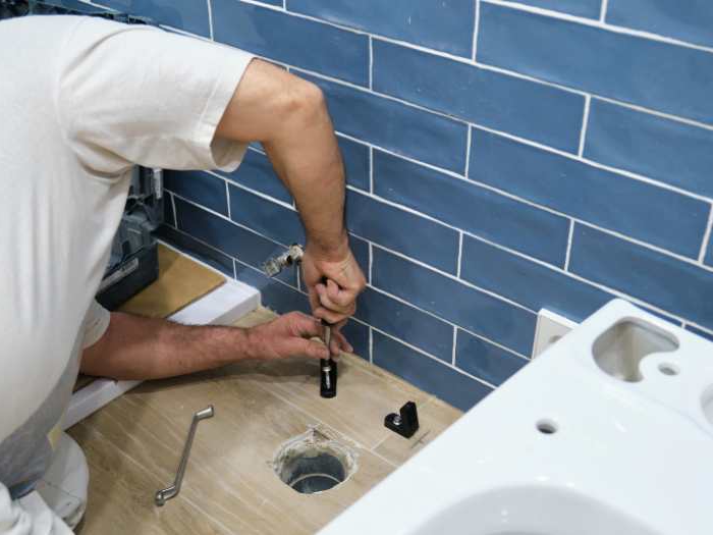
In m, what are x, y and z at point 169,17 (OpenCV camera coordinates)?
(-0.29, -0.39, 1.43)

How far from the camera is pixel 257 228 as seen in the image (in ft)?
5.01

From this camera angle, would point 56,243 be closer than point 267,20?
Yes

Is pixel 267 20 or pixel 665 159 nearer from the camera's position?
pixel 665 159

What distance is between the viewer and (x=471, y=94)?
1.10 m

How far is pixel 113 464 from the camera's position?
52.2 inches

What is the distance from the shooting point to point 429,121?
3.82 feet

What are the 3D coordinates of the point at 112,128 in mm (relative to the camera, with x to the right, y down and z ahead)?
(-256, -146, 951)

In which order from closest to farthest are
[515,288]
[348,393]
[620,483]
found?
[620,483]
[515,288]
[348,393]

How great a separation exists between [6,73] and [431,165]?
0.54 meters

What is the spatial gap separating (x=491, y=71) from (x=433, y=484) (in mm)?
500

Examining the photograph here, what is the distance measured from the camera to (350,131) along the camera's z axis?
4.14 feet

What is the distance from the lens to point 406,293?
135 cm

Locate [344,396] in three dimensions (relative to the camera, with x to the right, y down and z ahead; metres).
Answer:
(-0.02, 0.20, 1.43)

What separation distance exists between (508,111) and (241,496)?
63 centimetres

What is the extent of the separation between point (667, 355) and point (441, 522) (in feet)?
1.03

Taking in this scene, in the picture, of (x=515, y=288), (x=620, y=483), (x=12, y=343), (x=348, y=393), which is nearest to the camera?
(x=620, y=483)

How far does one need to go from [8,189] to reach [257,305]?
2.47 ft

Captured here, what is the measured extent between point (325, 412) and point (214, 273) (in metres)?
0.39

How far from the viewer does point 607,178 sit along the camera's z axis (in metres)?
1.03

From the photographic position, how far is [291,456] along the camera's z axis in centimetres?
134

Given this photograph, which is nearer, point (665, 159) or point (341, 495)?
point (665, 159)

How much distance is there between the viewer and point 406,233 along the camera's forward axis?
1.29 meters
